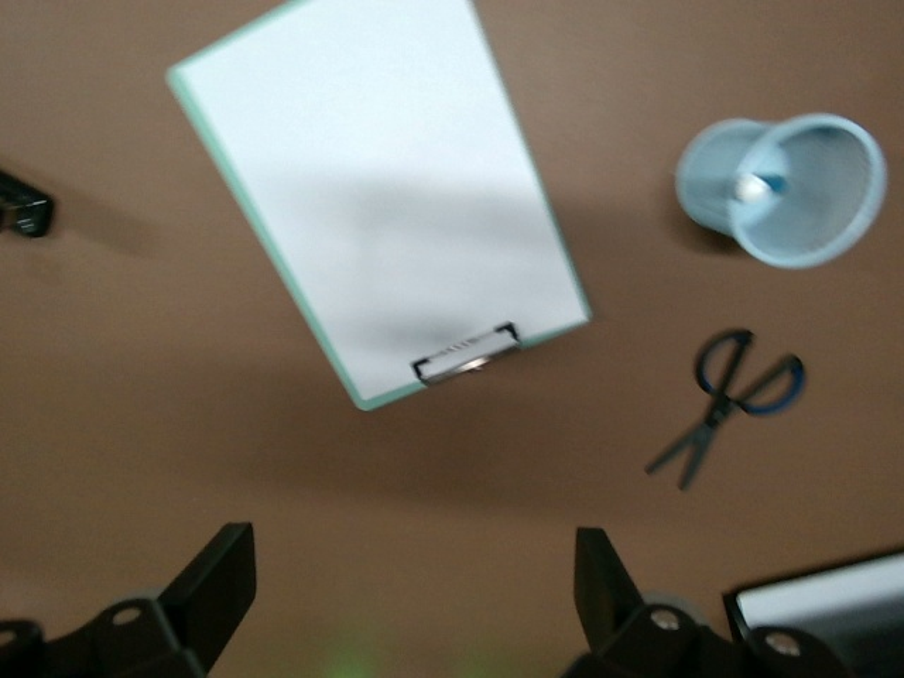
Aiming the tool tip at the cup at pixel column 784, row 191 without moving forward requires 26.3 centimeters right and 14.4 centimeters up.
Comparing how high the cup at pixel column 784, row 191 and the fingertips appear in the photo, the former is higher.
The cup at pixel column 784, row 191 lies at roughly 41.1 centimeters from the camera.
